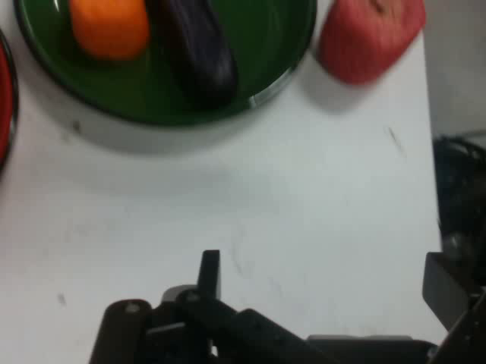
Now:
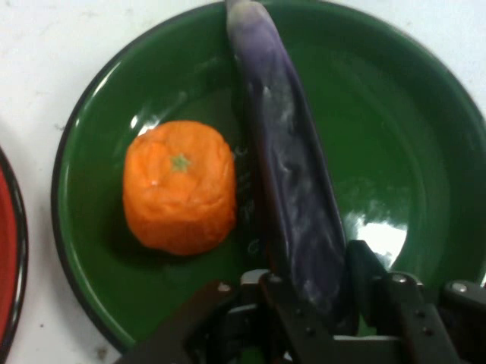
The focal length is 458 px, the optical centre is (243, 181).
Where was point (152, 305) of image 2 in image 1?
[103, 90]
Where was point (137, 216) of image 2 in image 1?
[82, 18]
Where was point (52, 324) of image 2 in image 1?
[35, 115]
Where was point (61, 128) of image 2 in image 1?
out of view
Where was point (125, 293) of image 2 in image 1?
[84, 82]
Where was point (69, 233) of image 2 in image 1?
[37, 43]
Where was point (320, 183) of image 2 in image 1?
out of view
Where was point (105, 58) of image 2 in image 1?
out of view
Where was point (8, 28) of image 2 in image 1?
out of view
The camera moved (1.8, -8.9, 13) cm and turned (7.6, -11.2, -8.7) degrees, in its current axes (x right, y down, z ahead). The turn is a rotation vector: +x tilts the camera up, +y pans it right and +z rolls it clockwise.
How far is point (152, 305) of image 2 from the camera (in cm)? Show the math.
In image 1: (103, 90)
Lens distortion: small
Without the rotation = (103, 90) rotated by (-7.6, 11.2, 8.7) degrees = (208, 142)
Parallax in y = 142 - 305 = -163 px
Pixels from centre = 142 - 181 = -39 px
Depth = (focal length * move down - pixels from centre * move ahead) / parallax = (458 * (-8.9) - (-39) * 13) / (-163) = (-4076.2 - (-507)) / (-163) = -3569.2 / (-163) = 21.9 cm
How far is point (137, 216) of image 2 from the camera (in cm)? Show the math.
In image 1: (82, 18)
Lens distortion: small
Without the rotation = (82, 18) rotated by (-7.6, 11.2, 8.7) degrees = (201, 75)
Parallax in y = 75 - 216 = -141 px
Pixels from centre = 75 - 181 = -106 px
Depth = (focal length * move down - pixels from centre * move ahead) / parallax = (458 * (-8.9) - (-106) * 13) / (-141) = (-4076.2 - (-1378)) / (-141) = -2698.2 / (-141) = 19.1 cm
